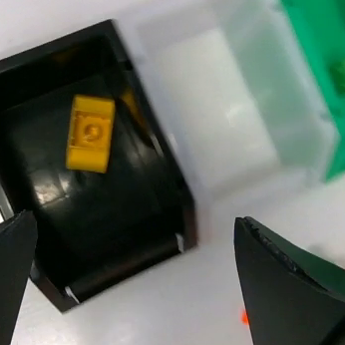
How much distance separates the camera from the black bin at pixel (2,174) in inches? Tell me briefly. 10.1 in, roughly.
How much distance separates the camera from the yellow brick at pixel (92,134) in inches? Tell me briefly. 12.5 in, roughly.
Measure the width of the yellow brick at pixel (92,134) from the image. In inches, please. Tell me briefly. Something like 1.3 in.
